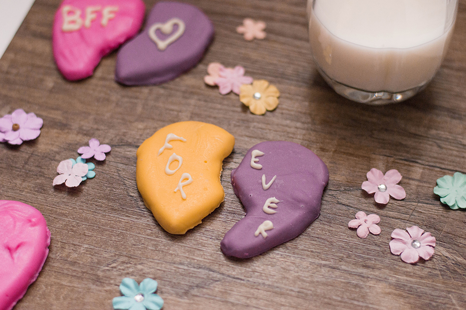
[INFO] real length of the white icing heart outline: 0.9 inches
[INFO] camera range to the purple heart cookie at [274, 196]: 13.7 inches
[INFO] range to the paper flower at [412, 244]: 13.4 inches
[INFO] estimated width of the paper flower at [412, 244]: 0.9 inches
